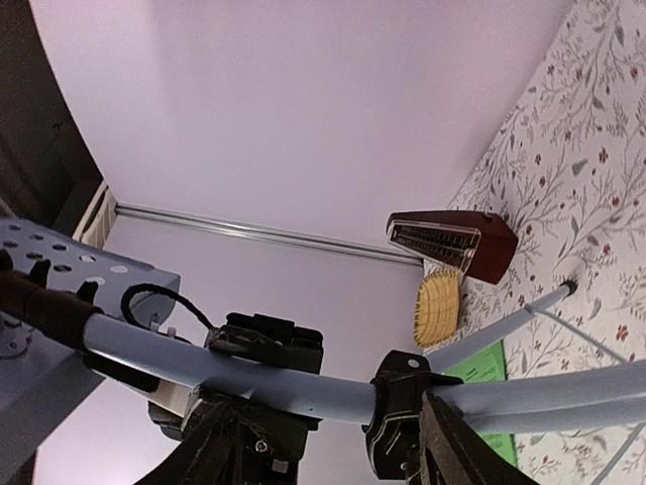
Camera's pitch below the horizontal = 2°
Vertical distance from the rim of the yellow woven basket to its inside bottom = 2.5 centimetres
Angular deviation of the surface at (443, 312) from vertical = 83°
